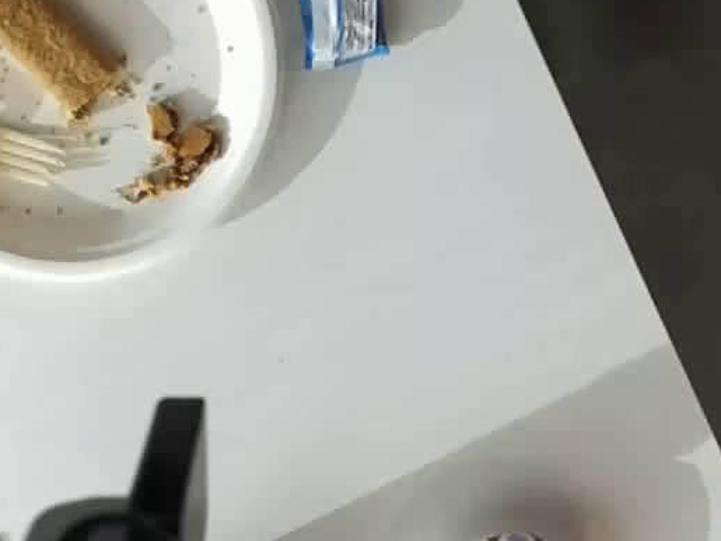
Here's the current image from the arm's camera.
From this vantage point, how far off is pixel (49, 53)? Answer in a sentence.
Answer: The distance from the camera to pixel (49, 53) is 51.5 cm.
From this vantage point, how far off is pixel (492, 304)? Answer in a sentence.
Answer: The distance from the camera to pixel (492, 304) is 64.6 cm.
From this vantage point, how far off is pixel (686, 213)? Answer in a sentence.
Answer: The distance from the camera to pixel (686, 213) is 157.7 cm.
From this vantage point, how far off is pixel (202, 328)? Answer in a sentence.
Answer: The distance from the camera to pixel (202, 328) is 59.9 cm.
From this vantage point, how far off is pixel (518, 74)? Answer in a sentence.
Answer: The distance from the camera to pixel (518, 74) is 60.5 cm.
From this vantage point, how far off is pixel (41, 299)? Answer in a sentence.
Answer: The distance from the camera to pixel (41, 299) is 56.8 cm.
